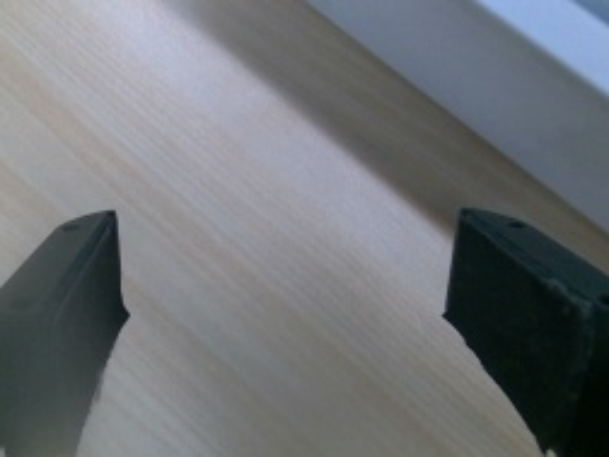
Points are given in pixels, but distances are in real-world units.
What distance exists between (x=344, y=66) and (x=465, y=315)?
104 millimetres

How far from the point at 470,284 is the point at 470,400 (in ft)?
0.295

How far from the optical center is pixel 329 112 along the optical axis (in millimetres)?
175

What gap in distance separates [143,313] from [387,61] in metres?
0.114

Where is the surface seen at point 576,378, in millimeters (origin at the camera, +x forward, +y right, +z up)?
(74, 35, -20)

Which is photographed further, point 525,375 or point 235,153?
point 235,153

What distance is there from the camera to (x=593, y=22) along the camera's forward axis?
96 millimetres

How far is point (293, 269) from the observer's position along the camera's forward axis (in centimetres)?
17.3

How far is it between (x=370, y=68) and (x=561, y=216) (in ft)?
0.249

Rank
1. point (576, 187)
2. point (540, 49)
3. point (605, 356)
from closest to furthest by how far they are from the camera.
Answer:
1. point (605, 356)
2. point (540, 49)
3. point (576, 187)

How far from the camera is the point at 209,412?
6.72 inches

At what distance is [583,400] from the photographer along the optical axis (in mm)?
75

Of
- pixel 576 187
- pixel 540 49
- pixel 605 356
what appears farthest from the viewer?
pixel 576 187

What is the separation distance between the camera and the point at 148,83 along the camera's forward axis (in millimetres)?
174

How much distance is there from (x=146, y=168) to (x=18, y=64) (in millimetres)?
61

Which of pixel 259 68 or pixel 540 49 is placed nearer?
pixel 540 49

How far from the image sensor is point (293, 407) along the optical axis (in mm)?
171

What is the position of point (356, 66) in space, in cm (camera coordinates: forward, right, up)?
(17.5, 1.7, 5.4)

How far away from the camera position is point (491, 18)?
9.7 cm

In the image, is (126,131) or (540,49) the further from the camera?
(126,131)

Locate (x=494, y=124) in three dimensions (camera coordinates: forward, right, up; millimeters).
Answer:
(158, 54, 30)

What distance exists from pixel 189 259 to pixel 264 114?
0.054 metres

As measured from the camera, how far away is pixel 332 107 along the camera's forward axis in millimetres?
175
